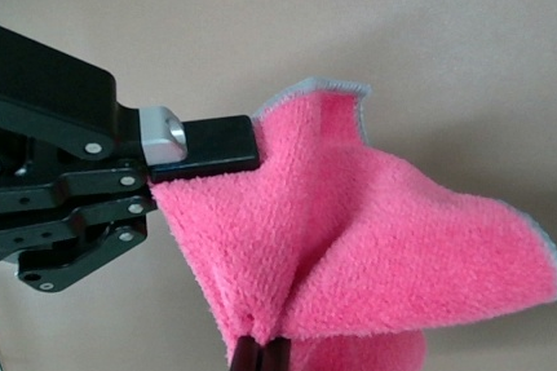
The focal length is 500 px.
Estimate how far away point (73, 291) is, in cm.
61.9
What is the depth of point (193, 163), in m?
0.179
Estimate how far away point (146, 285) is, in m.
0.558
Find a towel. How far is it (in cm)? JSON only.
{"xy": [331, 248], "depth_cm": 16.4}
